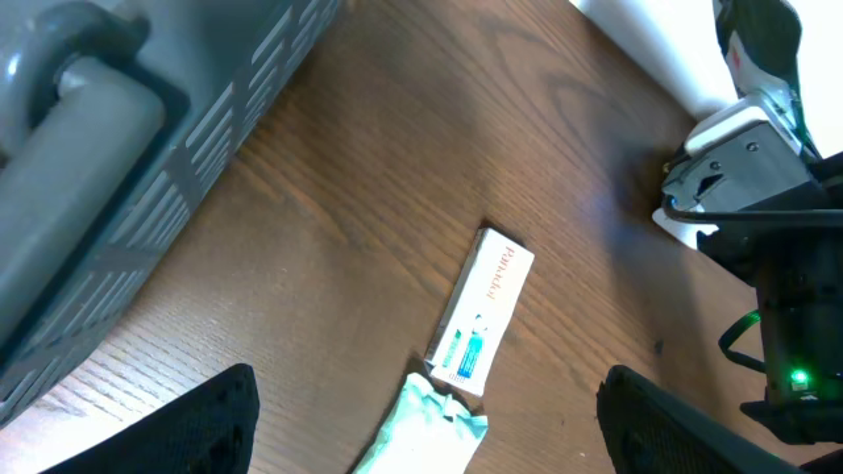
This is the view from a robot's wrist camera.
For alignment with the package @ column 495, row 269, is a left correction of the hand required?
Nope.
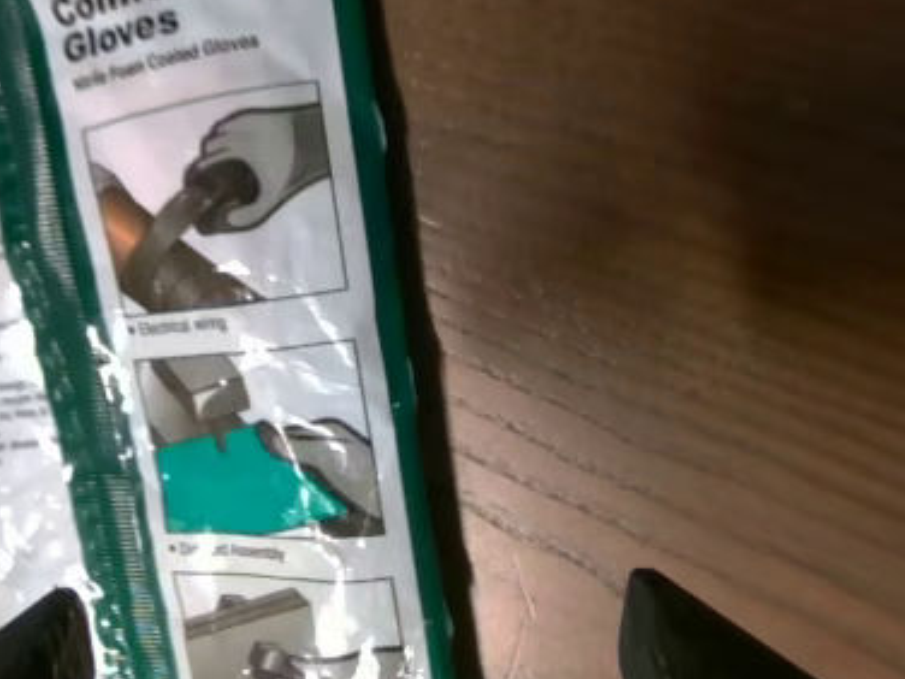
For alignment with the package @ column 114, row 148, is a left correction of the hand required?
Yep.
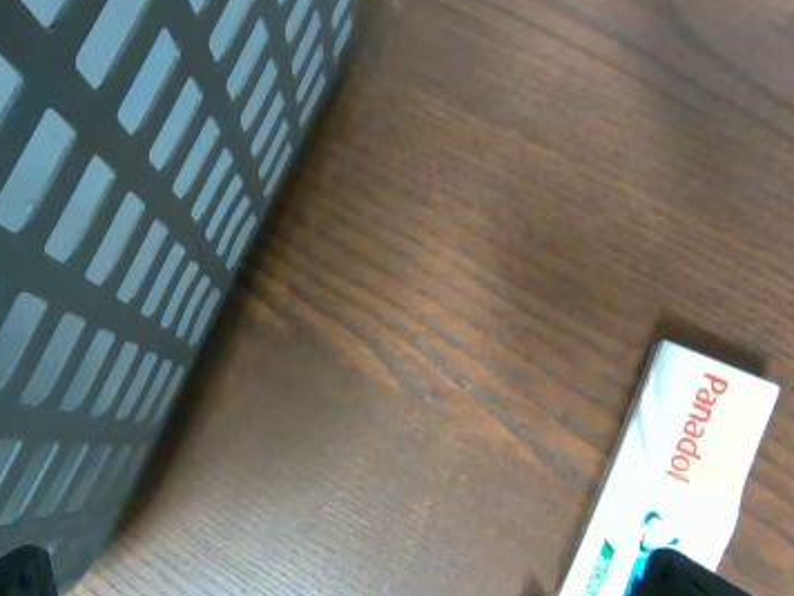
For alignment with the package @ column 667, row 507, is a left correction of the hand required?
Nope.
